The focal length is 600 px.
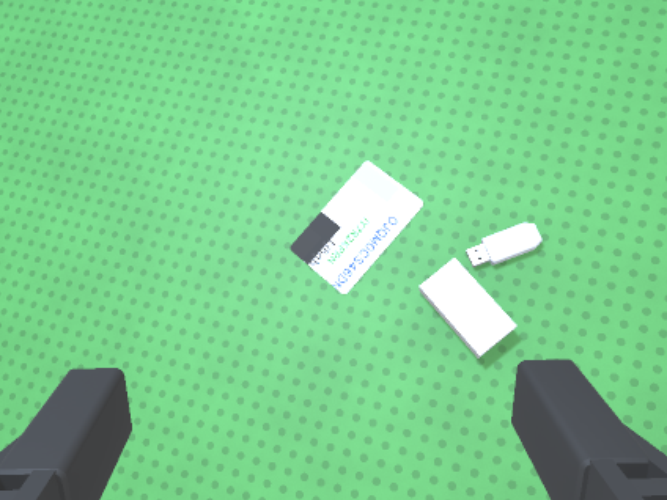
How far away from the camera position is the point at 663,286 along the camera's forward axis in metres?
0.380

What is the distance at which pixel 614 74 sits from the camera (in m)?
0.423

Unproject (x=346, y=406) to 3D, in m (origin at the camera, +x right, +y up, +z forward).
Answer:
(0.009, -0.103, 0.391)

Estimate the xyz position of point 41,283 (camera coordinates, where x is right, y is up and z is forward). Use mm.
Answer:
(-224, -26, 452)

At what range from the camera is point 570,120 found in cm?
41.9

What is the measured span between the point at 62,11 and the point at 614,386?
525 mm

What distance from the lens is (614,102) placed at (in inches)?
16.43

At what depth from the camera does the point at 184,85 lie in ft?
1.571

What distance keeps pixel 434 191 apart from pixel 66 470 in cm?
36.6

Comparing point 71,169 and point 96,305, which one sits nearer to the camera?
point 96,305

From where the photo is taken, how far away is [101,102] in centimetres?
48.8

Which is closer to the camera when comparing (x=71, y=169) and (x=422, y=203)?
(x=422, y=203)

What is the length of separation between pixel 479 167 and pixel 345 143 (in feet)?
0.319

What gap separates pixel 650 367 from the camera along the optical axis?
36.8cm

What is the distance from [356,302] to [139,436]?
17.6 cm

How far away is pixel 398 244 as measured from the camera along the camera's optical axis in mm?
415

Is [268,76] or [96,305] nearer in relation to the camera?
[96,305]
